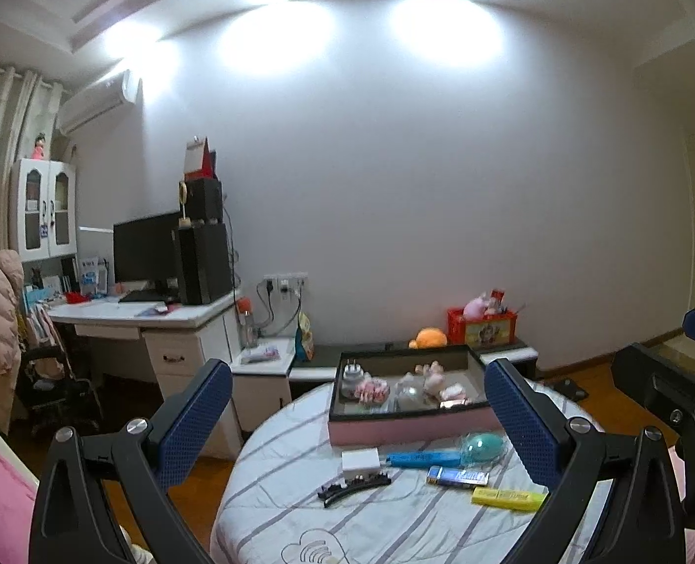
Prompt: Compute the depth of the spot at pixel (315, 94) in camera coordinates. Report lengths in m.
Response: roughly 1.4m

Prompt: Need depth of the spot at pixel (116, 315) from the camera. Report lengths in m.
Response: roughly 1.1m

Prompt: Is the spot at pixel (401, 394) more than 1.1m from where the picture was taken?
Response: no

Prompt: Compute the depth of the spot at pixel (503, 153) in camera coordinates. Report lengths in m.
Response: roughly 1.4m

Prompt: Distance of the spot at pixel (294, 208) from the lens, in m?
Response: roughly 1.5m

